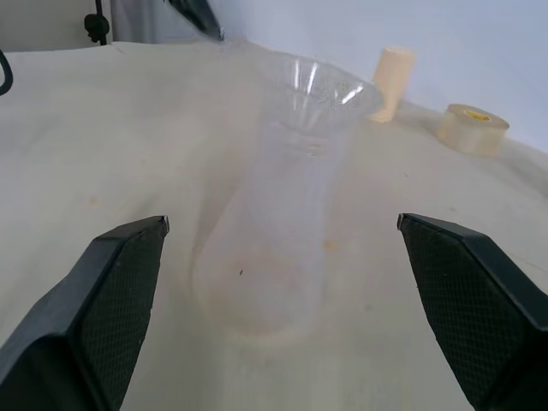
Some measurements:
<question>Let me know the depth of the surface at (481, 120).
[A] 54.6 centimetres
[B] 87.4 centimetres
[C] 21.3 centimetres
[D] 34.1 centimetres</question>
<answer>[A] 54.6 centimetres</answer>
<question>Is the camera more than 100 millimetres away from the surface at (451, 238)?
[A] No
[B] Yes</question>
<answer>[A] No</answer>
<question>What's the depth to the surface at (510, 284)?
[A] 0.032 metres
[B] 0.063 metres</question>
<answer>[B] 0.063 metres</answer>
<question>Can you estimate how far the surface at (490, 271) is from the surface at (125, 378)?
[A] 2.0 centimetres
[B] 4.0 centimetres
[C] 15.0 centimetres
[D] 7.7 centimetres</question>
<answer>[D] 7.7 centimetres</answer>
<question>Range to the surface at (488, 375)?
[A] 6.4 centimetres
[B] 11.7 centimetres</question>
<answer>[A] 6.4 centimetres</answer>
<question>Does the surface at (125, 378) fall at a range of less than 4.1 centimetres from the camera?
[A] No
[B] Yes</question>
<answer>[A] No</answer>
